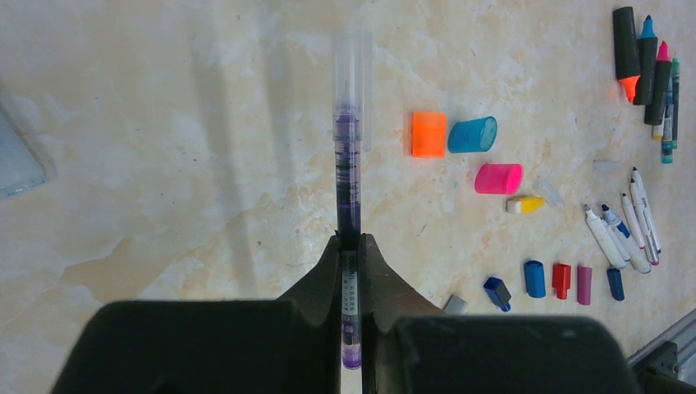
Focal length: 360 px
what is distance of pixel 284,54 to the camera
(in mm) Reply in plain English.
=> Relative to the camera, pixel 284,54 sits at a depth of 204 mm.
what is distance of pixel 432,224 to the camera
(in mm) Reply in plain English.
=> Relative to the camera, pixel 432,224 sits at a depth of 268 mm.
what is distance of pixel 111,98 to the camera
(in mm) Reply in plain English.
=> Relative to the camera, pixel 111,98 sits at a depth of 164 mm.
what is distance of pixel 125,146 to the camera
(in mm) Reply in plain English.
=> Relative to the camera, pixel 125,146 sits at a depth of 168 mm.
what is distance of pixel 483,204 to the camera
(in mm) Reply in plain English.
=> Relative to the camera, pixel 483,204 sits at a depth of 295 mm.
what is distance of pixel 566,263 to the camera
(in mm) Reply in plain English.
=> Relative to the camera, pixel 566,263 sits at a depth of 365 mm.
